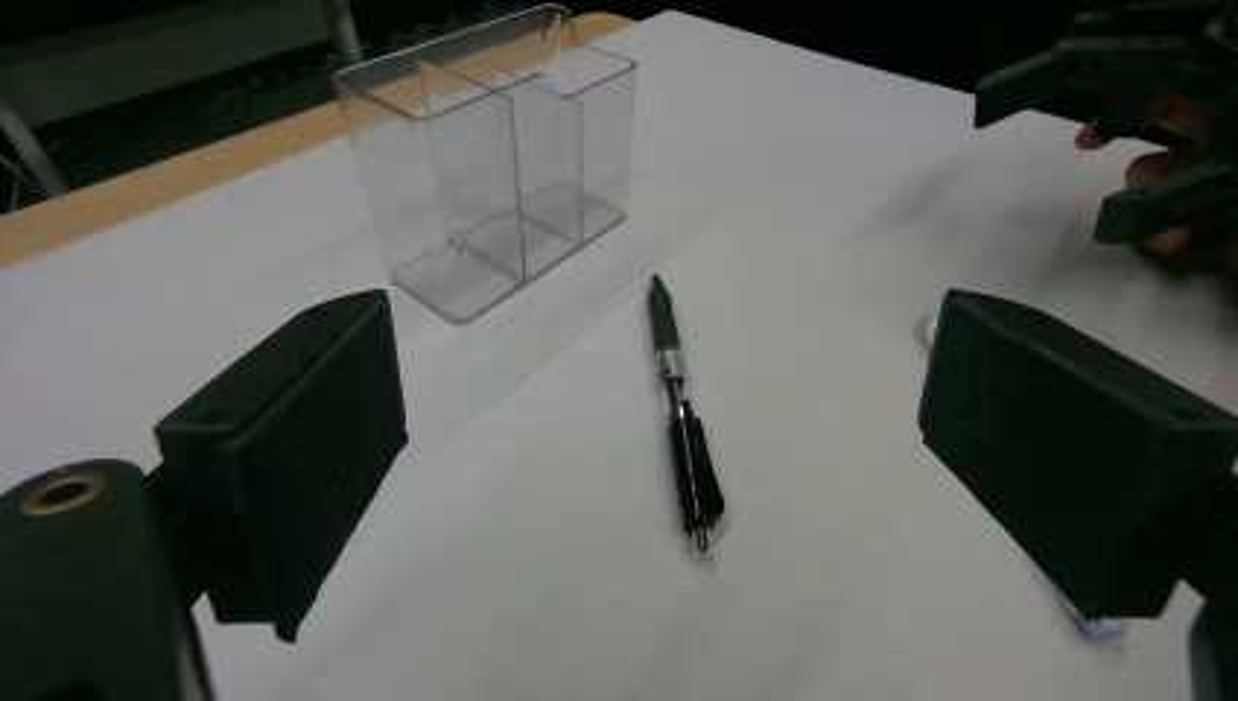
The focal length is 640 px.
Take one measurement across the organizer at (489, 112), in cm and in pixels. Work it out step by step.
Actual span: about 13.3 cm
Opposite edges: (370, 207), (631, 122)
Apparent span = sqrt((631 - 370)^2 + (207 - 122)^2) = 274 px
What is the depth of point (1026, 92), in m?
0.305
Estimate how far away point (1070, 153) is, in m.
0.428
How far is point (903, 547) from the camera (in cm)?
22.2
